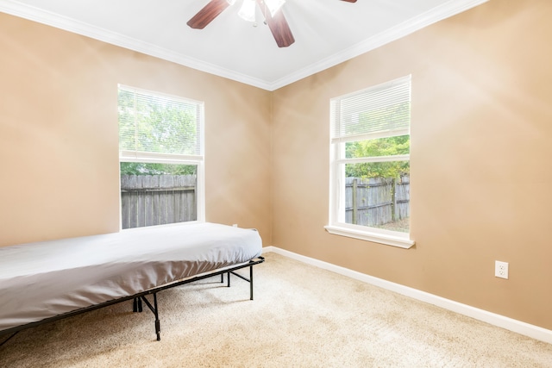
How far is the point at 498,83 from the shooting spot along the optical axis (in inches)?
77.0

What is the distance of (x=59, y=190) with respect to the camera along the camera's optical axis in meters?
2.32

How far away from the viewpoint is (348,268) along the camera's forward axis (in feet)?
9.75

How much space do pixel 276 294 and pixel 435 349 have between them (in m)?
1.33

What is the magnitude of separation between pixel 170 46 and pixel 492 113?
308 cm

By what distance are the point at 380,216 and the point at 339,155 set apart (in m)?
0.86

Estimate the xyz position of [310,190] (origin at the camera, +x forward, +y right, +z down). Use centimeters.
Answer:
(341, 46, 9)

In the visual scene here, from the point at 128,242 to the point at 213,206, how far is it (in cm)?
132

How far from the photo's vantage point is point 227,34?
258 cm

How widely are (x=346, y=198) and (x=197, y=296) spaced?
1.98 metres

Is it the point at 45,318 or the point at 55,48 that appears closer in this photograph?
the point at 45,318

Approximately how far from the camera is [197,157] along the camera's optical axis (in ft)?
10.6

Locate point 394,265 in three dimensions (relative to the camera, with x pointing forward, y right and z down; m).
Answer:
(2.57, 1.18, 0.81)

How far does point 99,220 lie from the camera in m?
2.52

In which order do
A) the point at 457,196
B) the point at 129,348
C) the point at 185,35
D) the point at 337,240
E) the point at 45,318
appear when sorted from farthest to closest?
the point at 337,240 > the point at 185,35 > the point at 457,196 > the point at 129,348 > the point at 45,318

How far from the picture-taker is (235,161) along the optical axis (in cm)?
357

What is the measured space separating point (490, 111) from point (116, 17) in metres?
3.24

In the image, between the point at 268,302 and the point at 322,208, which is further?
the point at 322,208

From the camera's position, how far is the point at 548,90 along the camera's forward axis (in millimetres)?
1762

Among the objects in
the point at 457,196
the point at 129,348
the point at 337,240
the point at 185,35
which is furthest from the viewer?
the point at 337,240

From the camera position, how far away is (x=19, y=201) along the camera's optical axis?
216 cm

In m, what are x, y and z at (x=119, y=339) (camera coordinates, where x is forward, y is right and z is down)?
(1.80, -1.09, 1.09)

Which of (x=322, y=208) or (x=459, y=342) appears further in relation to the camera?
(x=322, y=208)
